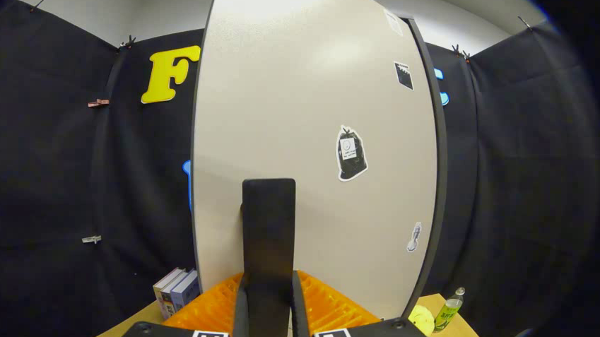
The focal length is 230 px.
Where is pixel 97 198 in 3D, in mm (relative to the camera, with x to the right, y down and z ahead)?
(-835, 141, 683)

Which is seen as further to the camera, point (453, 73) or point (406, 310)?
point (453, 73)

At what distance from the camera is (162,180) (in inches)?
32.30

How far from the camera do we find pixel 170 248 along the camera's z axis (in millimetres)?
809

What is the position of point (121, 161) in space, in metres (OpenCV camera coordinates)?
(-0.746, -0.041, 0.770)

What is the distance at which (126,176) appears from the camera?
773 mm

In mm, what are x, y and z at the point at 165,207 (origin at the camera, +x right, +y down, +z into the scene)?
(-545, 181, 816)

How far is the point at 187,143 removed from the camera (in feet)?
2.74

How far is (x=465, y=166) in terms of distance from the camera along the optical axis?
35.08 inches

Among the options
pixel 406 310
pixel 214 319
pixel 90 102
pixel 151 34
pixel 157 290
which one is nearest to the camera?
pixel 214 319

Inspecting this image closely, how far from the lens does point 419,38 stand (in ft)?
1.04

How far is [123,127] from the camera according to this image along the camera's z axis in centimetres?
78.0

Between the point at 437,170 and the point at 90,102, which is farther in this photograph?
the point at 90,102

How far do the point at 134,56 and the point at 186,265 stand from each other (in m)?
1.19

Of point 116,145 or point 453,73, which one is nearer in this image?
point 116,145

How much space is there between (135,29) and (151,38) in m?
0.25

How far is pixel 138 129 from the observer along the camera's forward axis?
0.81m

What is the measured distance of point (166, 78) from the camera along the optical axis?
82.8cm

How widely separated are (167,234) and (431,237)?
92.5 cm

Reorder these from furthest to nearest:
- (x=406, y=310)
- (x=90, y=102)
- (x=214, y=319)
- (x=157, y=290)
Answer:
(x=90, y=102)
(x=157, y=290)
(x=406, y=310)
(x=214, y=319)

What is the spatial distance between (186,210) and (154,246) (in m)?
0.26

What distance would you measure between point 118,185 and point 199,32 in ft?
2.91

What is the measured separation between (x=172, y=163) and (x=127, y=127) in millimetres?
300
